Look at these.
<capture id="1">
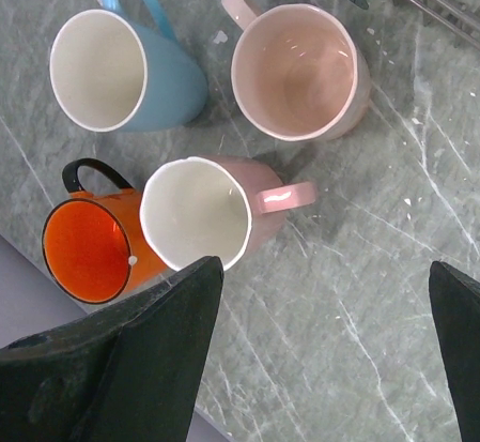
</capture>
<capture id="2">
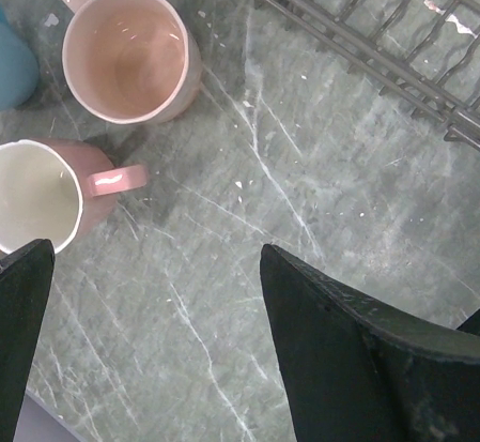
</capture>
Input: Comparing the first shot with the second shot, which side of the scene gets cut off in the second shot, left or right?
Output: left
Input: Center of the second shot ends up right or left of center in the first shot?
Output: right
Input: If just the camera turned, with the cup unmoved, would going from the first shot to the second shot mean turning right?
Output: yes
